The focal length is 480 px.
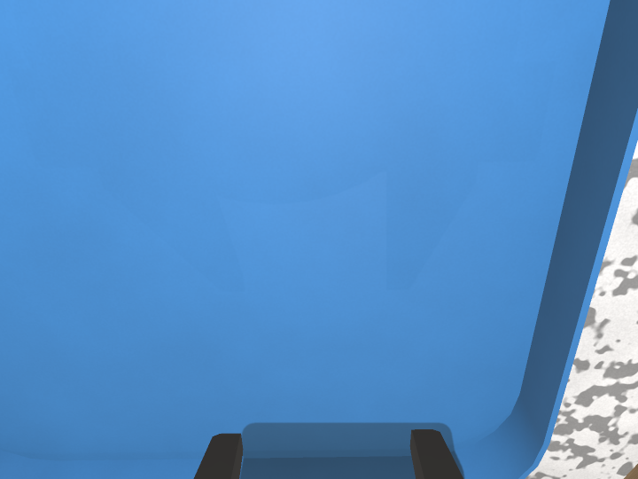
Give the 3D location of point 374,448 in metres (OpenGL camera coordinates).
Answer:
(0.023, -0.088, -0.202)

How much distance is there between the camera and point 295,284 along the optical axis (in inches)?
6.42

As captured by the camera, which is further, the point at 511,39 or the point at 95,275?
the point at 95,275

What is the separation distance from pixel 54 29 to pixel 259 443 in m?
0.165

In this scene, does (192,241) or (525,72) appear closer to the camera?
(525,72)

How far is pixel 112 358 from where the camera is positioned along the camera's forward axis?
0.590 ft

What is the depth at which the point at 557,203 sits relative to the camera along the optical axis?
0.148 meters

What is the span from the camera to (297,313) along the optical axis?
169 mm

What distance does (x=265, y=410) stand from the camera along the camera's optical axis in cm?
19.2

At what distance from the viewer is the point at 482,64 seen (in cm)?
12.9

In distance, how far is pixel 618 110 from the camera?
0.390ft

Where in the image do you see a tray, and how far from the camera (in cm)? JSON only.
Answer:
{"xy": [301, 229], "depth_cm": 15.3}

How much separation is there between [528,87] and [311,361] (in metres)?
0.116

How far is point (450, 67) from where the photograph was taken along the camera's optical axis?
0.129 metres

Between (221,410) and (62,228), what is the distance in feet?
0.302

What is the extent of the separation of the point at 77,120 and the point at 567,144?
141 mm

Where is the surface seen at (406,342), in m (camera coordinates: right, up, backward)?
(0.032, -0.037, -0.175)
